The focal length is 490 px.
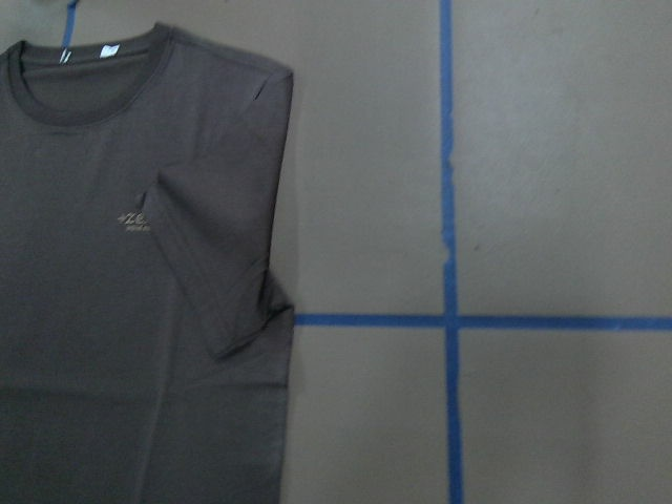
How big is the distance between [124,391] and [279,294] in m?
0.152

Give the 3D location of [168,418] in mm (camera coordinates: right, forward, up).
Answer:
(-135, 388, -135)

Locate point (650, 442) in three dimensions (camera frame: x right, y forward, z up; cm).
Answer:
(20.4, 31.5, -12.5)

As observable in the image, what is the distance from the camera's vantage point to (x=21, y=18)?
0.548 meters

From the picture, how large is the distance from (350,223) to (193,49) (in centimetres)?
24.8

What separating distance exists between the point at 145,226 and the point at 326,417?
23.4cm

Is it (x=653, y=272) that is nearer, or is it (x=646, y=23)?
(x=653, y=272)

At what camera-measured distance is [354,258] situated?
1.283ft

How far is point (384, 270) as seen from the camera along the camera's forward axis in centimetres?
38.3

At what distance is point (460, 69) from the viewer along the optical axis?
41.3 centimetres

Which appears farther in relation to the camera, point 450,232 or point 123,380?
point 123,380

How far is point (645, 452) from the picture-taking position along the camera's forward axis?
12.37 inches

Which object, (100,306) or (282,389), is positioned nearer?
(282,389)

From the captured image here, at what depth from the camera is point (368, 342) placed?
0.371 meters

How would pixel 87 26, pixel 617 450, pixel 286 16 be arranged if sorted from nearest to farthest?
pixel 617 450 < pixel 286 16 < pixel 87 26

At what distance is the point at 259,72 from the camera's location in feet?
1.498

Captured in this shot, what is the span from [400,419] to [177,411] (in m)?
0.177

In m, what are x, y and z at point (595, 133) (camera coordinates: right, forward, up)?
(0.199, 0.374, 0.090)

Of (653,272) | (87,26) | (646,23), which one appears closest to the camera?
(653,272)

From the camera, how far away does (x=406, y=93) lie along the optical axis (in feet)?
1.372

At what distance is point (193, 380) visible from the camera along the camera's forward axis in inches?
15.45

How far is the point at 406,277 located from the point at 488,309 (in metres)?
0.065

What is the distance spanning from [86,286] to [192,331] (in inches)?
4.58
